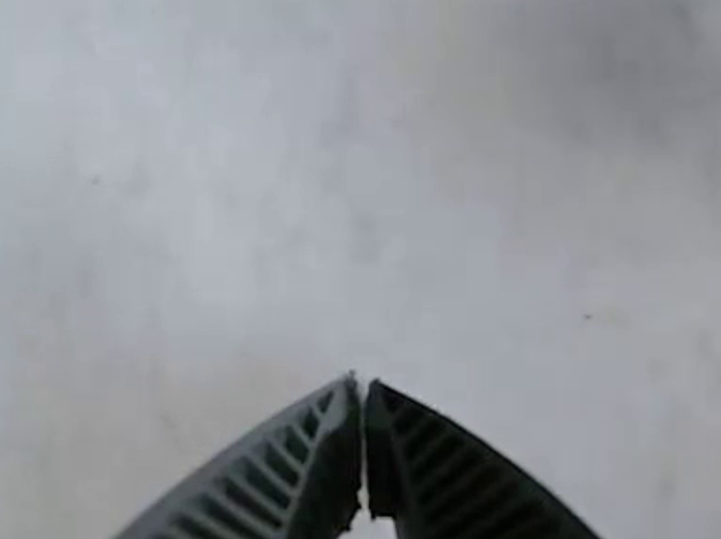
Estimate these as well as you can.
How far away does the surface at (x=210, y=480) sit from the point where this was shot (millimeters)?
102 mm
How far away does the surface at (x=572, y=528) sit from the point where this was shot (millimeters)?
92 mm
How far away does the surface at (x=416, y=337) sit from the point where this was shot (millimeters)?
172 mm
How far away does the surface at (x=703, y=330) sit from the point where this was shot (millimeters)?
158 mm
